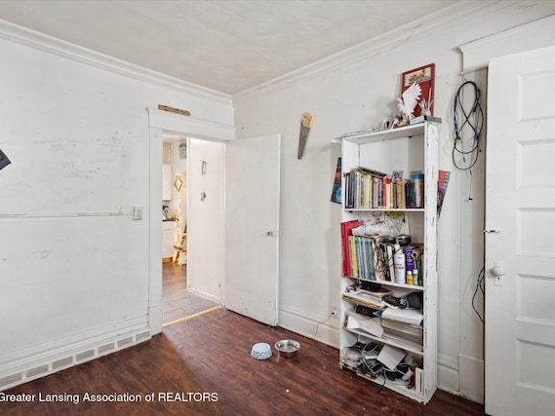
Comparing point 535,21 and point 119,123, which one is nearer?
point 535,21

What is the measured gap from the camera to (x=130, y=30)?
220cm

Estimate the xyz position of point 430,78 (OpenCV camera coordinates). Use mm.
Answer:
(1082, -916, 2109)

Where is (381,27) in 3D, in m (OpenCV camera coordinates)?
(0.76, -1.31, 2.17)

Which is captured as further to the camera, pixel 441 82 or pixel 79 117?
pixel 79 117

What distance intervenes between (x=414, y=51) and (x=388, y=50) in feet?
0.65

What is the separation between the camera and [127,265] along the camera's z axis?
9.15 feet

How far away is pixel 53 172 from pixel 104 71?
3.26 feet

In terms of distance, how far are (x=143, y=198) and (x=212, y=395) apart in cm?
182

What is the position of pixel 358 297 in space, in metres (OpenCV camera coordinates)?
(0.61, 0.68, 2.25)

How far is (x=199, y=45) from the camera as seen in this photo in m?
2.40

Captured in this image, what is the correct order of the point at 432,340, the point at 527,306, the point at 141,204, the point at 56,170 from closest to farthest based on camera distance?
the point at 527,306
the point at 432,340
the point at 56,170
the point at 141,204

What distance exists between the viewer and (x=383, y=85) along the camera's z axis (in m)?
2.37

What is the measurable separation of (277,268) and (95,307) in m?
1.67

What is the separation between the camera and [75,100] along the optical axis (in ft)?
8.13

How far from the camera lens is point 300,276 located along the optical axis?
2.96m

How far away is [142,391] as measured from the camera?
2068 millimetres

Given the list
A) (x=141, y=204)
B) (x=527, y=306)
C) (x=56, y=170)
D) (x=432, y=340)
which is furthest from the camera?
(x=141, y=204)

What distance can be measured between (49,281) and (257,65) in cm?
252

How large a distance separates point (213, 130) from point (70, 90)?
135 cm

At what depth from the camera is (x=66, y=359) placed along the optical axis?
7.87ft

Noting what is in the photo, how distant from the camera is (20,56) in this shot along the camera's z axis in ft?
7.34

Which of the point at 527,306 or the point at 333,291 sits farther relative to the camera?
the point at 333,291
